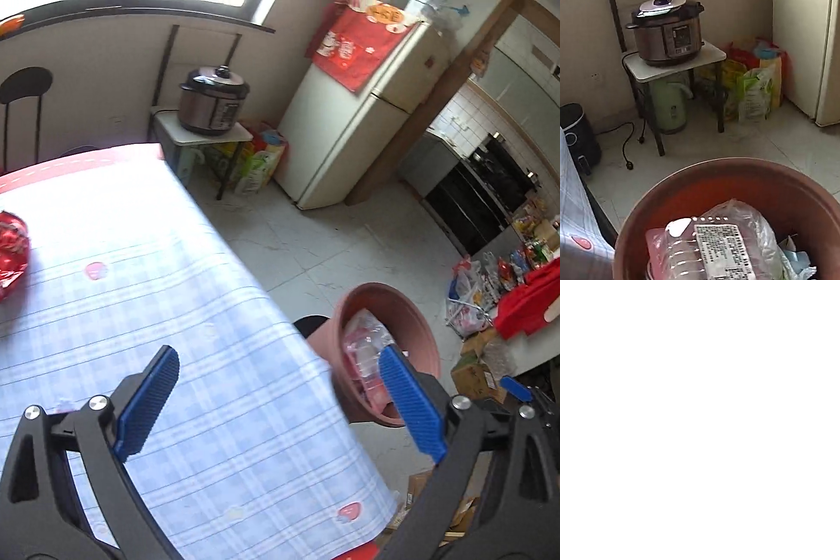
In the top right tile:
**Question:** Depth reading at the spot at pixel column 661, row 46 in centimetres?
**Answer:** 115.2 cm

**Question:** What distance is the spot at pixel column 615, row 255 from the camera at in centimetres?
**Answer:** 28.9 cm

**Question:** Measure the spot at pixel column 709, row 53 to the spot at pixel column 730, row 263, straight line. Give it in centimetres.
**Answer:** 111.5 cm

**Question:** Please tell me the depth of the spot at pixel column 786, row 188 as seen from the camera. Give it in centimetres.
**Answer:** 35.9 cm

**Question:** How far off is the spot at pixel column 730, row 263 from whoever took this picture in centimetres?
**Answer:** 28.2 cm

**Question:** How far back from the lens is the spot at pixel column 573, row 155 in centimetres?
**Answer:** 135.9 cm

